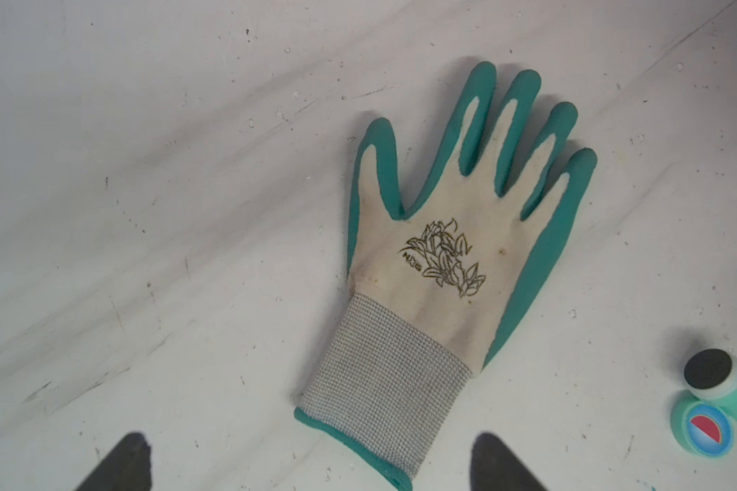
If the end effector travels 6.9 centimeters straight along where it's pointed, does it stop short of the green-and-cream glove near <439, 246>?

Yep.

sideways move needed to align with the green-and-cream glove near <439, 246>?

Right: 7.0 centimeters.

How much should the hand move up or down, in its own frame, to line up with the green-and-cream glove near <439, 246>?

Down: 5.6 centimeters.

